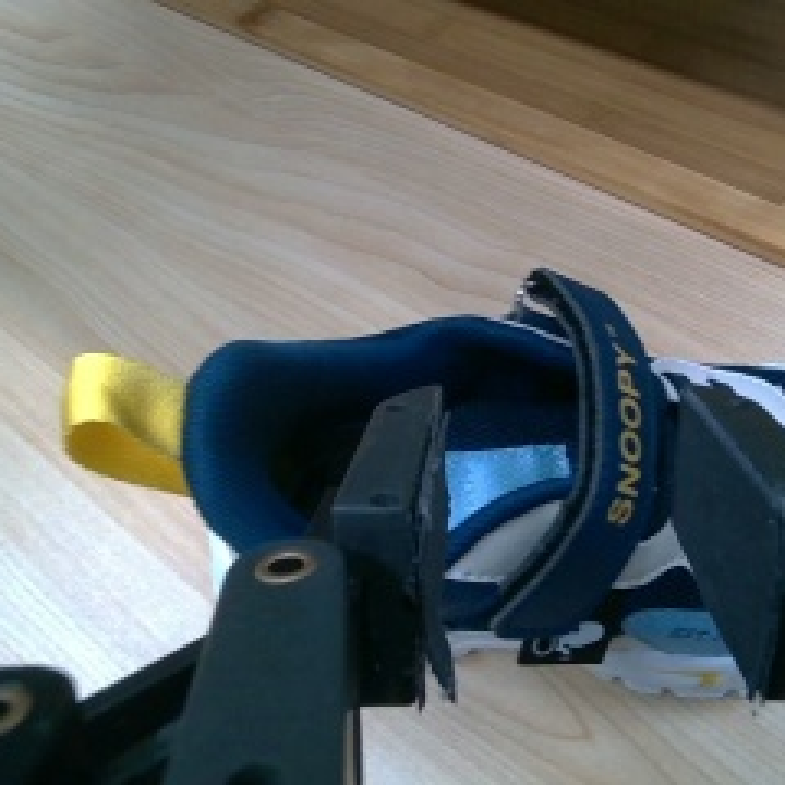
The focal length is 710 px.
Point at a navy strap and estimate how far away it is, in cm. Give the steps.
Position in the image: (557, 583)
Edges: (567, 628), (597, 293)
Apparent size = sqrt((597 - 567)**2 + (628 - 293)**2) = 336 px
True size ~ 7.7 cm
Distance = focal length * true size / apparent size = 710 * 7.7 / 336 = 16.3 cm
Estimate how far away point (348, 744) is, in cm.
5.1
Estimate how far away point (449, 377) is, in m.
0.189
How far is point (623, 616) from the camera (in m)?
0.169
